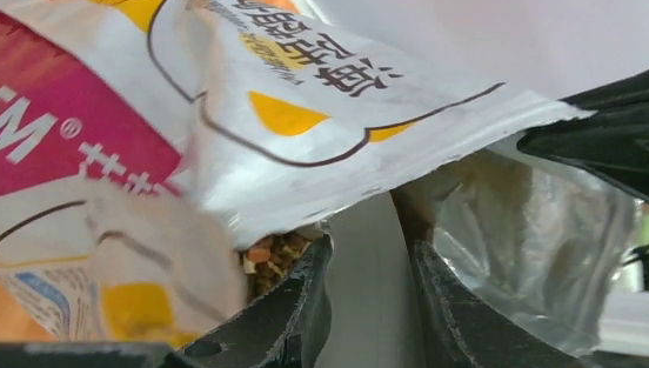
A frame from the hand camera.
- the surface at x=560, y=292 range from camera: 22.3 centimetres
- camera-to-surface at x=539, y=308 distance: 22.6 centimetres
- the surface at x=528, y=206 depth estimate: 22.9 centimetres
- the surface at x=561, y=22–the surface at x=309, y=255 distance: 54.6 centimetres
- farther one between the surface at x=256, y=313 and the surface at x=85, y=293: the surface at x=85, y=293
